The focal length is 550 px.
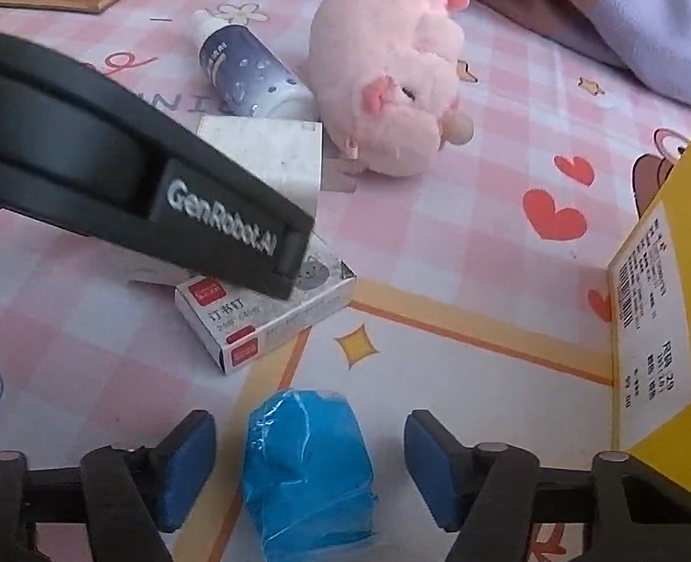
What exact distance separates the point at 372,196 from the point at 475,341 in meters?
0.078

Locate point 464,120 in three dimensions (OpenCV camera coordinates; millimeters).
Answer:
(50, -66, 221)

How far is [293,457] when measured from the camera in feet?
0.393

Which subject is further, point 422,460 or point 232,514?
point 232,514

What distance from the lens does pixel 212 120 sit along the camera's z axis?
0.213 meters

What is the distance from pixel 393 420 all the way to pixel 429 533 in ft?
0.127

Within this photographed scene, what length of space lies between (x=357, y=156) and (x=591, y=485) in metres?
0.169

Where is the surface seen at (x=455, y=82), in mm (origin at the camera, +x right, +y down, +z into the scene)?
(46, -82, 219)

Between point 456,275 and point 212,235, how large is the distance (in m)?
0.149

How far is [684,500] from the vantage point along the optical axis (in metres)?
0.070

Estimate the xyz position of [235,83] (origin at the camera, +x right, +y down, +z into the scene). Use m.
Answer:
(-0.048, -0.088, 0.234)

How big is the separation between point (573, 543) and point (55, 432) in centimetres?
16.9

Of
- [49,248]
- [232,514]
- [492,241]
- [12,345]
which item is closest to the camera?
[232,514]

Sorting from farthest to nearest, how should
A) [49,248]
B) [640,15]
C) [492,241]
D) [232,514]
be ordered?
[640,15], [492,241], [49,248], [232,514]

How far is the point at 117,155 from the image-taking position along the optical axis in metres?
0.061

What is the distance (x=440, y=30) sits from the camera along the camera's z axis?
0.219m

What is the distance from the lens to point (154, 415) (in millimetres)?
163

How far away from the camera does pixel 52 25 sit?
30.3cm

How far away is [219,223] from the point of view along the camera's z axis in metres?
0.081

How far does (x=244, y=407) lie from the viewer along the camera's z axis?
16.9 centimetres

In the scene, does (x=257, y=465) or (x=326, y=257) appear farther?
(x=326, y=257)

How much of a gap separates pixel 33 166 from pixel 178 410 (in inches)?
4.94

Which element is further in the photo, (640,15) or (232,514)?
(640,15)
